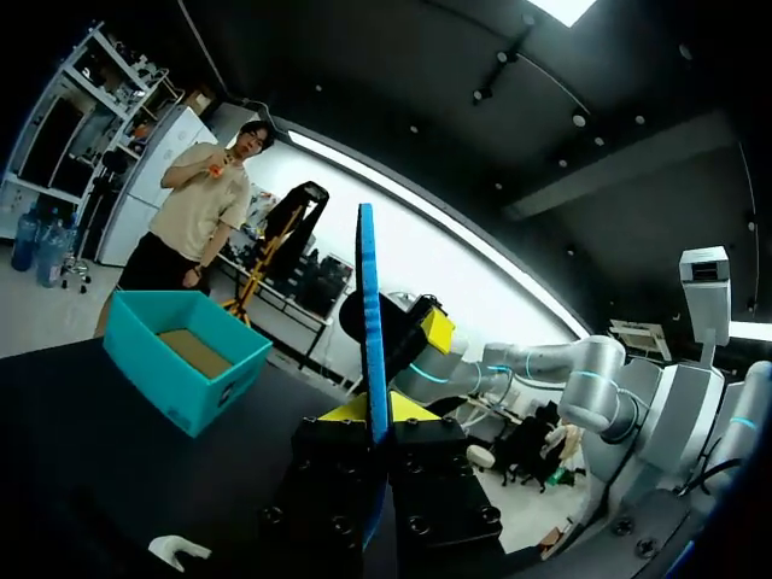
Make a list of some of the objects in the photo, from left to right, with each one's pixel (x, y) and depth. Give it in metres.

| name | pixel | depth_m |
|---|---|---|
| brown cardboard piece | [186, 344] | 0.561 |
| yellow tripod | [235, 306] | 2.366 |
| black office chair | [519, 454] | 2.493 |

